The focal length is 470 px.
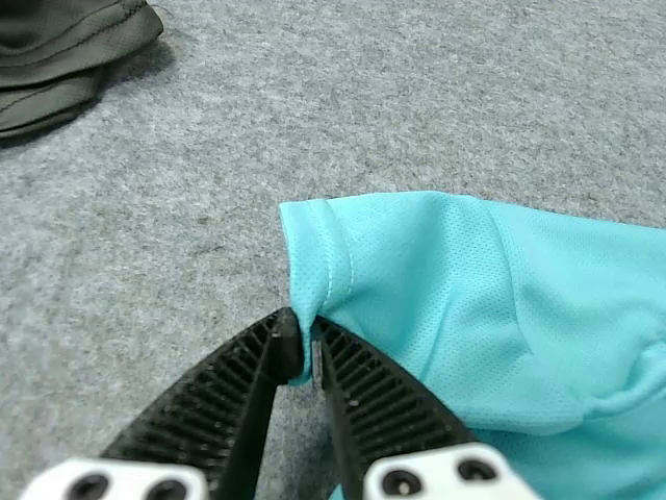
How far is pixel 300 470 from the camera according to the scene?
5.68 inches

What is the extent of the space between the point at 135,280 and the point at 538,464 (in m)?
0.145

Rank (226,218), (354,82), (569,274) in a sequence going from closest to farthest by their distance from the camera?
(569,274) → (226,218) → (354,82)

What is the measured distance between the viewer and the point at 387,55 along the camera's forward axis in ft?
0.839

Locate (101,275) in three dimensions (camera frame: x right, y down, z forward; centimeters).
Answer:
(-8.1, 1.1, 17.8)

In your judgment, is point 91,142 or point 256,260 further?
point 91,142

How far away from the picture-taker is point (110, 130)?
0.219m

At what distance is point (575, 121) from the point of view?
0.230 meters

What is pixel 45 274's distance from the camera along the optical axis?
178 millimetres

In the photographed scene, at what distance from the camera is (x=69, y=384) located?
0.155 metres

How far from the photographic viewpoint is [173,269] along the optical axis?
0.180 meters

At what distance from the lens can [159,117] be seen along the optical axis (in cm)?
22.5

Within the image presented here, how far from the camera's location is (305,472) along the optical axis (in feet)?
0.472

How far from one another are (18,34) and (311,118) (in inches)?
5.22

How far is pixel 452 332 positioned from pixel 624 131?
157 mm

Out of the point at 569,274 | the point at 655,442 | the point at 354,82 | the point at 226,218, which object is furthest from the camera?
the point at 354,82

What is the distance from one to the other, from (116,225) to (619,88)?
0.834ft

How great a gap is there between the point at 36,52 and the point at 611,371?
10.02 inches

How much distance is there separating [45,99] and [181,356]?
134 millimetres

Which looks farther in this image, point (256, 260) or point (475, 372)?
point (256, 260)

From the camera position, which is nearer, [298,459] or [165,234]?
[298,459]

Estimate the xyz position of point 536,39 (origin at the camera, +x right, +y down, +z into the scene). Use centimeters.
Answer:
(12.2, -11.6, 26.7)

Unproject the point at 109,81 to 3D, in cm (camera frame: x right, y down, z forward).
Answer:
(-10.4, -8.2, 23.8)
